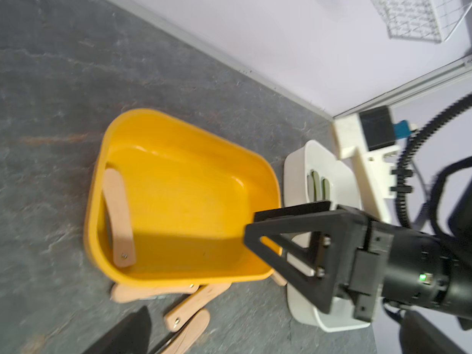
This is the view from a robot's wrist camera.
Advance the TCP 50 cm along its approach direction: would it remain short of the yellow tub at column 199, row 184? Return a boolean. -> false
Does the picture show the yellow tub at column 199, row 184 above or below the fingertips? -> above
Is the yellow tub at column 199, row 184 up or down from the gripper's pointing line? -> down
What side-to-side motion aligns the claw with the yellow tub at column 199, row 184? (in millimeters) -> 96 mm to the left
